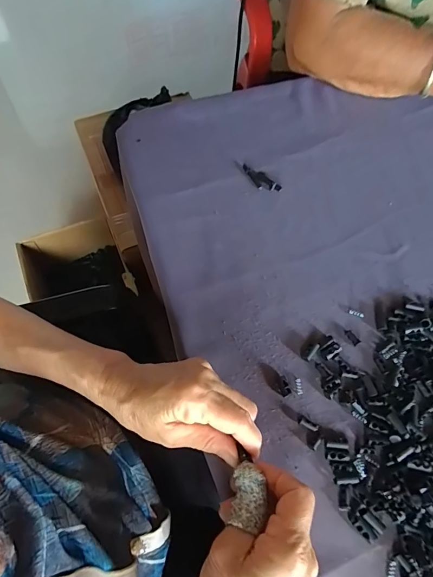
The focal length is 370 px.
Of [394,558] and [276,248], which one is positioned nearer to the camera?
[394,558]

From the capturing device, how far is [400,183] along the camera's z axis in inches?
17.27

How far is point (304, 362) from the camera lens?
332mm

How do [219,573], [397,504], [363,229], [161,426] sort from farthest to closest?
1. [363,229]
2. [397,504]
3. [161,426]
4. [219,573]

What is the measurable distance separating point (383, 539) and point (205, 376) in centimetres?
18.9

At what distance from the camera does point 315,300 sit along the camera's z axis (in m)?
0.362

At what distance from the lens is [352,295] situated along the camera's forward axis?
14.43 inches

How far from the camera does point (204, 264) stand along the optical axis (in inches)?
14.72

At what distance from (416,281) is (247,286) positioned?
17.1 cm

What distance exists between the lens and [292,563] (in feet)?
0.643

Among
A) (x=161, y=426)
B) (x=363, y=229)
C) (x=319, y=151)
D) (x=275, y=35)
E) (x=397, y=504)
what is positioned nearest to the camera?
(x=161, y=426)

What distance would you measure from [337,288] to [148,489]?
0.864ft

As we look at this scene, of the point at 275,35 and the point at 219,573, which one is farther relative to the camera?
the point at 275,35

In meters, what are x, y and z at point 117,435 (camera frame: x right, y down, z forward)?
(-0.094, 0.139, 0.331)

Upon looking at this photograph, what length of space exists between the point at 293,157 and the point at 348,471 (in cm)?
33.6

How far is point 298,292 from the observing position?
0.365 metres

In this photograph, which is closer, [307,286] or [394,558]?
[394,558]

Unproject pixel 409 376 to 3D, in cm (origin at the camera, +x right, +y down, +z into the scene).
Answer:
(17.2, 8.0, 32.7)

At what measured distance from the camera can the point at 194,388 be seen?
24.4 cm

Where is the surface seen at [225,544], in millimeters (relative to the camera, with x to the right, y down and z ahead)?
(6, 158, 214)

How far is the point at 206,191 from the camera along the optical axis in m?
0.414

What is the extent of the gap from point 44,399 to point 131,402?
11.3 cm

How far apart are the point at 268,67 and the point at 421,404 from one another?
1.886 feet
